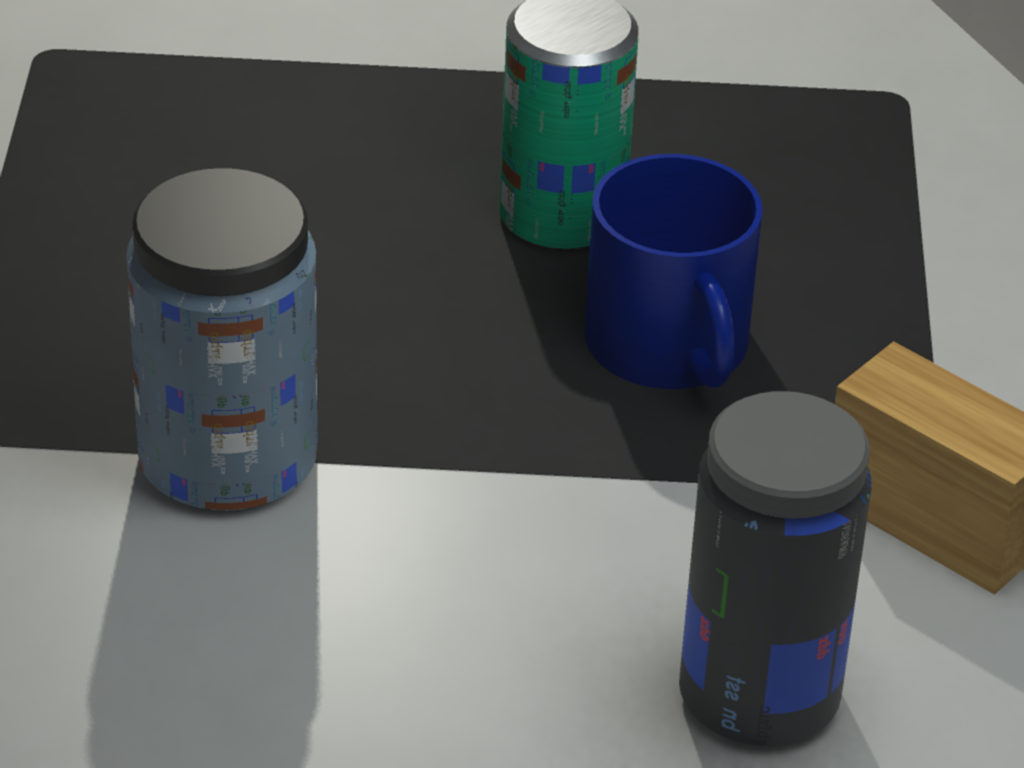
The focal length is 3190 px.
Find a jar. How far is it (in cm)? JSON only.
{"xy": [774, 567], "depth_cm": 130.7}
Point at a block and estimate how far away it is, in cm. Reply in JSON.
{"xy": [942, 464], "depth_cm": 144.0}
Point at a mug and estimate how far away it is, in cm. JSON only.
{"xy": [672, 294], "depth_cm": 152.3}
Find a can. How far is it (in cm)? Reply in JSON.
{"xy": [564, 115], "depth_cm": 158.2}
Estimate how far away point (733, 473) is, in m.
1.294
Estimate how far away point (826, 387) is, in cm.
156.7
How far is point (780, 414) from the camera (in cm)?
132.1
